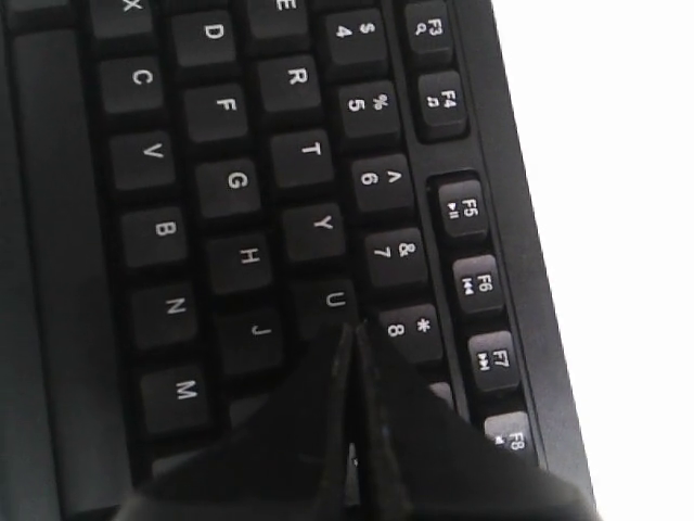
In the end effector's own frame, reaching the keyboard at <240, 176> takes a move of 2.7 cm to the left, 4.2 cm up and 2.8 cm forward.
